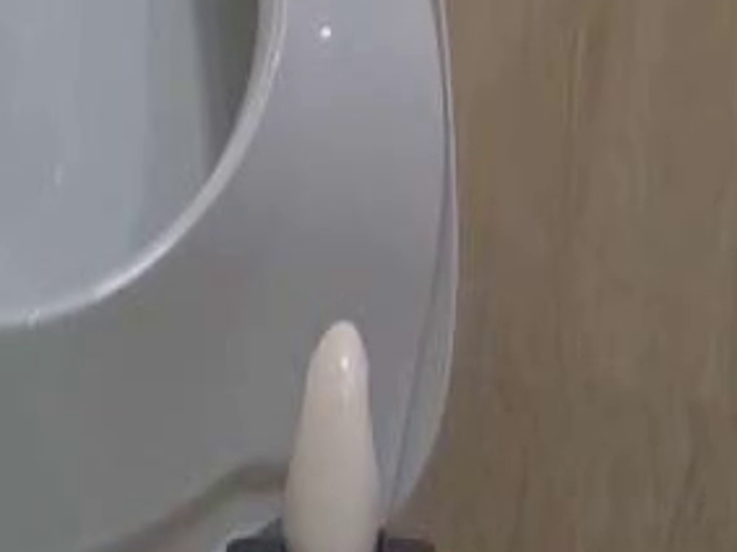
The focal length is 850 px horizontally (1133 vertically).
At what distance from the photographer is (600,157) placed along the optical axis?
2.109 feet

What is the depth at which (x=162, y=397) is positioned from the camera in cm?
25.2

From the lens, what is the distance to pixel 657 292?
60.5 cm

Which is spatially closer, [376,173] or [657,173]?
[376,173]

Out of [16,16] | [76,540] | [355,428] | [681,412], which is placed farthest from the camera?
[681,412]

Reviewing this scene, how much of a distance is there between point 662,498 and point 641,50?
0.778 ft

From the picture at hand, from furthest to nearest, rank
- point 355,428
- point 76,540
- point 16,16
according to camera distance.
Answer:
point 16,16 → point 76,540 → point 355,428

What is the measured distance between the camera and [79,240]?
30.5cm

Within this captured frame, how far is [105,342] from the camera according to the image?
9.27 inches

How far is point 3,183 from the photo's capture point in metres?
0.288

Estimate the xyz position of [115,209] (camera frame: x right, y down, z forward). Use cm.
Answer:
(-9.9, -1.9, 31.7)

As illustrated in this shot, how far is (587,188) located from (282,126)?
0.408m

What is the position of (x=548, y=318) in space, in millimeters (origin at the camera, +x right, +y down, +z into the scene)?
(132, 25, 659)

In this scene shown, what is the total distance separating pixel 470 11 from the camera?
28.89 inches

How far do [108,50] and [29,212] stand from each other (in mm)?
60

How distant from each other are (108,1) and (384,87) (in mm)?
111

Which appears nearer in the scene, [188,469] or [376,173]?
[188,469]

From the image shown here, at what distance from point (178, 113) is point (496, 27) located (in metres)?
0.435

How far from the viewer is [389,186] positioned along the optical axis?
31.8cm

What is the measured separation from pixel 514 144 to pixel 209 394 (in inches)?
18.58

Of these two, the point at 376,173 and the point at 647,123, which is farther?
the point at 647,123

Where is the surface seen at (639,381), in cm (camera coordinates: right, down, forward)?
(18.5, 5.6, 60.9)

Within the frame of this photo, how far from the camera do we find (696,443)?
0.580m
